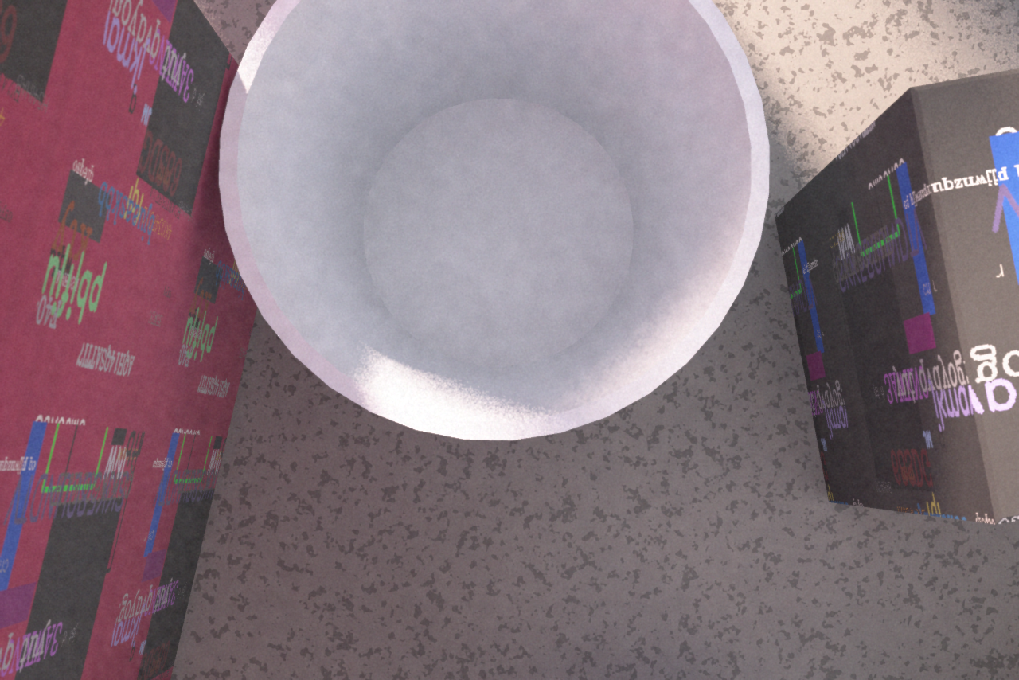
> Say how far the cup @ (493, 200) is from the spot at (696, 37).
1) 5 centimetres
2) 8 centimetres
2) 8 centimetres
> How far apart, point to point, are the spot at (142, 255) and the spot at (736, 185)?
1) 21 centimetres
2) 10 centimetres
2) 10 centimetres
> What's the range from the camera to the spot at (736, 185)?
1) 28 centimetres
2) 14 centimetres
1) 28 centimetres
